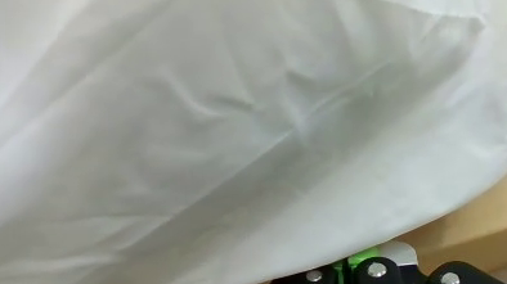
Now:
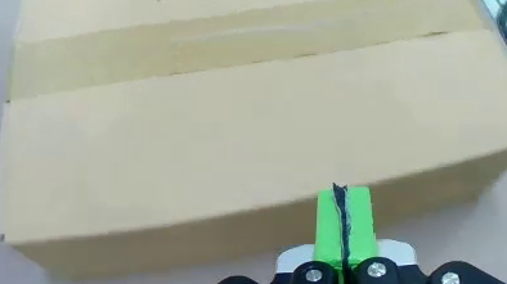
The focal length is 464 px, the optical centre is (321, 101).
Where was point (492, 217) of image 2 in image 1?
out of view
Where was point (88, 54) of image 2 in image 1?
hidden
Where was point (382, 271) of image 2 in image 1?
on the gripper
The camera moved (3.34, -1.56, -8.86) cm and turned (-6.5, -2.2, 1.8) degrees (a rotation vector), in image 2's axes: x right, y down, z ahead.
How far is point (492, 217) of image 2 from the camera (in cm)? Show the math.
In image 1: out of view, so can't triangulate
Estimated depth ≈ 36.7 cm
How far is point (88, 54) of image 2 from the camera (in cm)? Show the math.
In image 1: hidden, so can't triangulate
Estimated depth ≈ 28.4 cm
